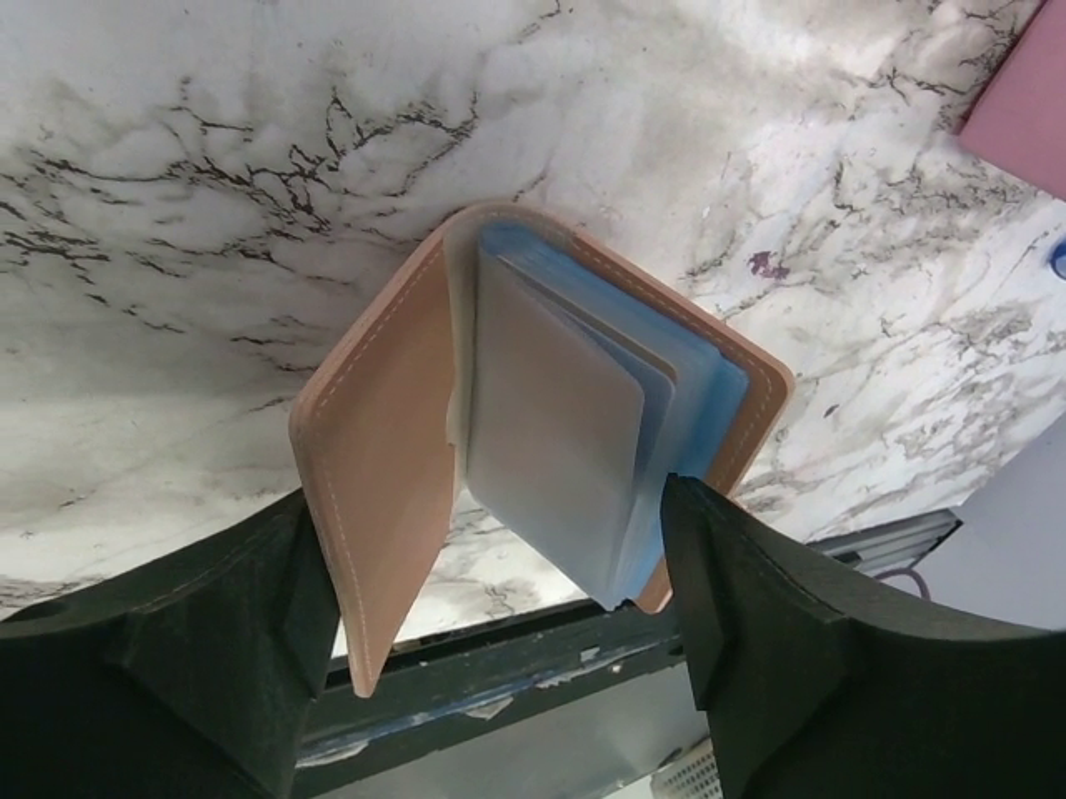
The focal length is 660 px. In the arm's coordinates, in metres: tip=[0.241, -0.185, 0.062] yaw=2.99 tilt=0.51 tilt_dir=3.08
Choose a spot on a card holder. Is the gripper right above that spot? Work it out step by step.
Card holder: pixel (378, 420)
Where the gripper would land: (451, 400)
Gap right in the image ≈ -0.022 m
Gap up in the image ≈ 0.026 m, after correcting for the viewing angle (in raw pixels, the point is below the landing spot)
Image right, in the arm's axes = (cos(yaw), sin(yaw)) = (cos(2.99), sin(2.99)) = (-0.989, 0.151)
Image up, in the arm's axes = (-sin(yaw), cos(yaw)) = (-0.151, -0.989)
Move = gap right * image right + gap up * image up = -0.022 * (-0.989, 0.151) + 0.026 * (-0.151, -0.989) = (0.018, -0.029) m
New position = tip + move = (0.241, -0.185) + (0.018, -0.029) = (0.259, -0.214) m
Length of the move = sqrt(0.018^2 + (-0.029)^2) = 0.034 m
Lined up (within 0.02 m)? 0.034 >= 0.02, so no
